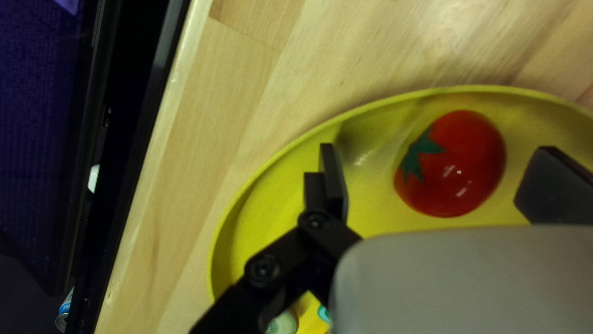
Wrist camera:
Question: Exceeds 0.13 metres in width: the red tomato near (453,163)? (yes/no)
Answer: no

